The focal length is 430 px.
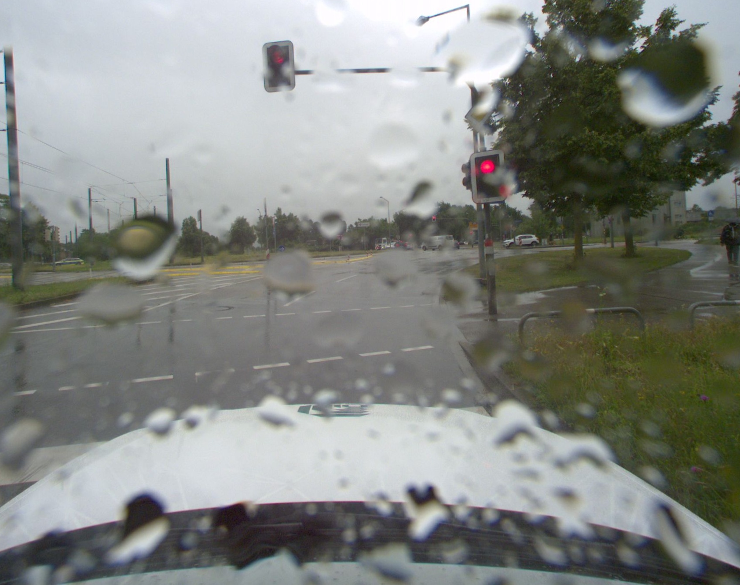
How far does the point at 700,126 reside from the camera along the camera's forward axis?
23488 millimetres

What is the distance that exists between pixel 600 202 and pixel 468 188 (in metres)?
23.5

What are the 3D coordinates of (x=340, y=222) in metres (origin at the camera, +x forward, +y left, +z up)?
(44.96, 3.38, 7.48)

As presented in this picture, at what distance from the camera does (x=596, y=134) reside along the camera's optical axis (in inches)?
673

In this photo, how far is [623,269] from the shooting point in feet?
56.0

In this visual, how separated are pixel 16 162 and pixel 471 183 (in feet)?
49.1

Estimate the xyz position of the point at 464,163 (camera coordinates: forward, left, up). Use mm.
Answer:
(8717, -1877, 2634)

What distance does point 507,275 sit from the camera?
52.0 ft

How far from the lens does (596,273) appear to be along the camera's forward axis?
50.5 feet

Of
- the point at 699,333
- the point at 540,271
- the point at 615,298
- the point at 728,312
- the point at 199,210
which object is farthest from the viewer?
the point at 199,210

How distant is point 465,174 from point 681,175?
61.6ft

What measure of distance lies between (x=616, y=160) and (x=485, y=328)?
10927 millimetres

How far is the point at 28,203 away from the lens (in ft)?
217

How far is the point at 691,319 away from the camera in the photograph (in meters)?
6.12

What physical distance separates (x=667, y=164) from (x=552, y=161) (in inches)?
414

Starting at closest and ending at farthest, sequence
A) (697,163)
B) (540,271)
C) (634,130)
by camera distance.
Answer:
(634,130)
(540,271)
(697,163)

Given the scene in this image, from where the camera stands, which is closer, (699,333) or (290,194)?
(699,333)

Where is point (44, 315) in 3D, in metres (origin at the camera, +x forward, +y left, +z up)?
(9.07, 7.41, -0.52)

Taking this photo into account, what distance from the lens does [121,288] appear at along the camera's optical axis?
14.5 meters

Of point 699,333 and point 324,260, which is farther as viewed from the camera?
point 324,260

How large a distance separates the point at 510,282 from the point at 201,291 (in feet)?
32.0

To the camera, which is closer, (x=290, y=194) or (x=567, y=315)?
(x=567, y=315)

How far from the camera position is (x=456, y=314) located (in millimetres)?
9015
